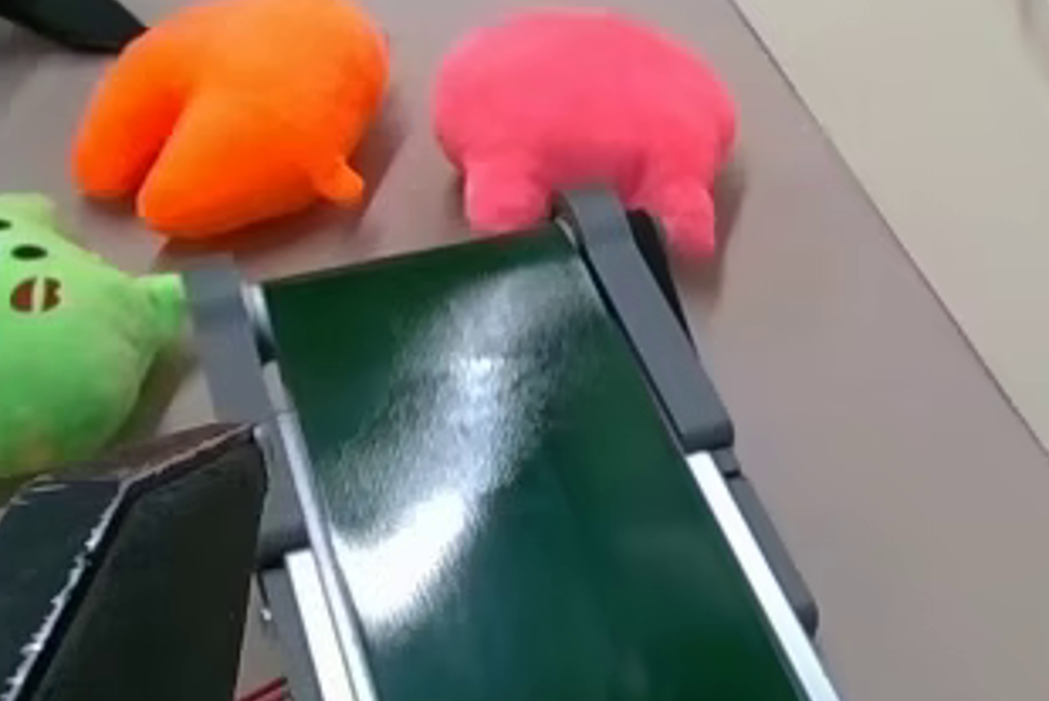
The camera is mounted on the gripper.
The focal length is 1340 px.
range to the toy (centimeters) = 40.8
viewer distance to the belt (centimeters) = 28.7
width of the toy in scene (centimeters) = 10.4
